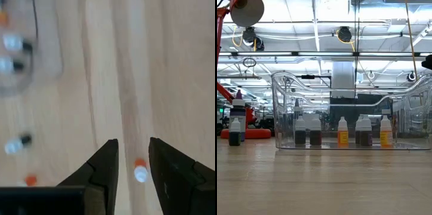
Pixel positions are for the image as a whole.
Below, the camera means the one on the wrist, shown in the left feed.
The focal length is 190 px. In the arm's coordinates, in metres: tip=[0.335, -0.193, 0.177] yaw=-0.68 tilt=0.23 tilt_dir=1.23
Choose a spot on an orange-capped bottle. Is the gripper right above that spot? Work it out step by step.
Orange-capped bottle: at (140, 173)
Where the gripper would land: (130, 107)
Error right in the picture ~ 0.013 m
Error up in the picture ~ -0.091 m
Picture right, in the arm's axes = (cos(yaw), sin(yaw)) = (cos(-0.68), sin(-0.68)) = (0.778, -0.629)
Picture up, in the arm's axes = (-sin(yaw), cos(yaw)) = (0.629, 0.778)
Move = error right * picture right + error up * picture up = 0.013 * (0.778, -0.629) + (-0.091) * (0.629, 0.778) = (-0.047, -0.079) m
Goal = tip + move = (0.335, -0.193) + (-0.047, -0.079) = (0.288, -0.272) m
Length of the move = sqrt((-0.047)**2 + (-0.079)**2) = 0.092 m
Lined up (within 0.02 m)? 0.092 >= 0.02, so no
